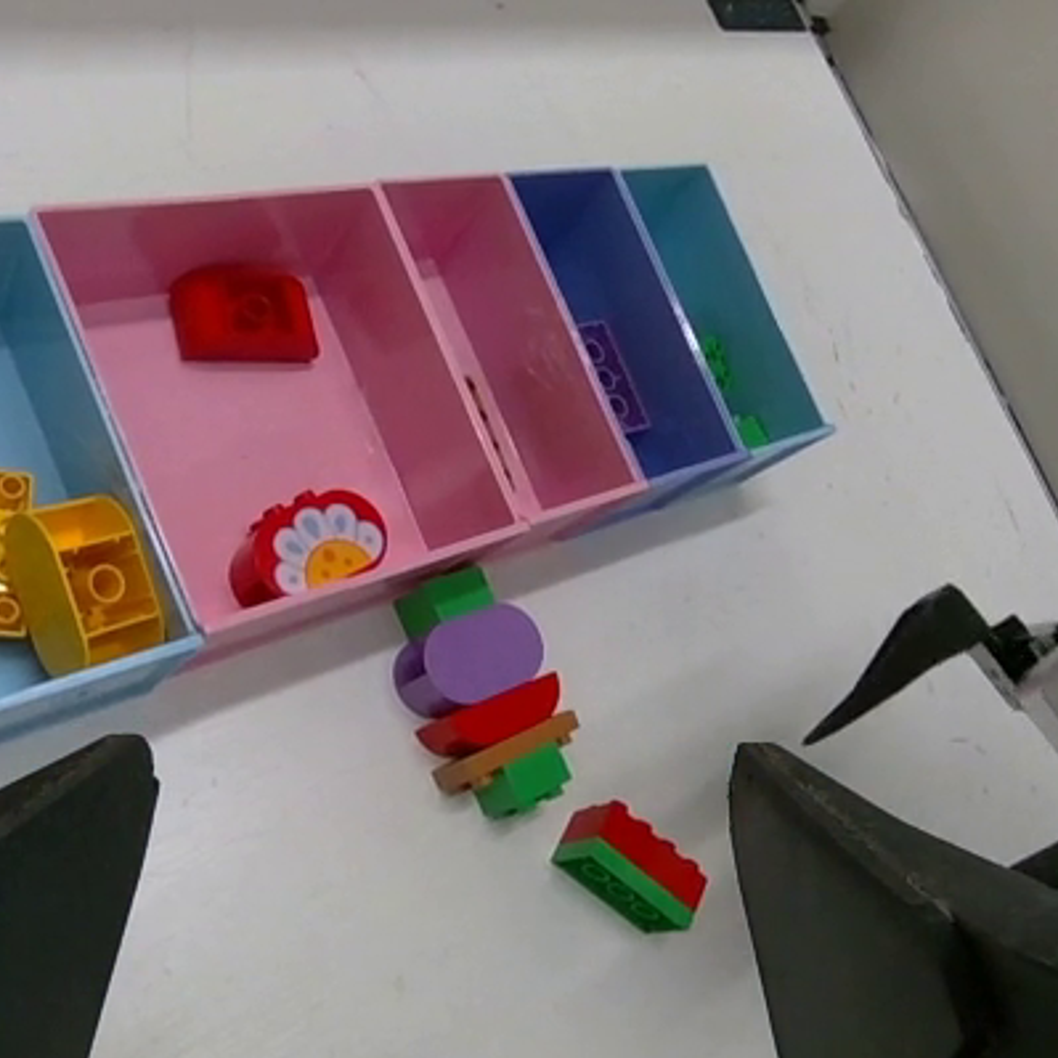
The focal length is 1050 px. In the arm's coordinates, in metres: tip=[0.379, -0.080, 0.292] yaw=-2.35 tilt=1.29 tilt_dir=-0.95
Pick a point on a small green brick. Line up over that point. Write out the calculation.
Small green brick: at (454, 595)
Spot straight below the gripper: (76, 927)
Gap right in the picture ~ 0.137 m
Gap up in the picture ~ 0.148 m
Picture right, in the arm's axes = (cos(yaw), sin(yaw)) = (cos(-2.35), sin(-2.35)) = (-0.703, -0.711)
Picture up, in the arm's axes = (-sin(yaw), cos(yaw)) = (0.711, -0.703)
Move = gap right * picture right + gap up * picture up = 0.137 * (-0.703, -0.711) + 0.148 * (0.711, -0.703) = (0.009, -0.201) m
Target = tip + move = (0.379, -0.080) + (0.009, -0.201) = (0.388, -0.281) m
Length of the move = sqrt(0.009**2 + (-0.201)**2) = 0.201 m
Lined up already (within 0.02 m)? 0.201 >= 0.02, so no
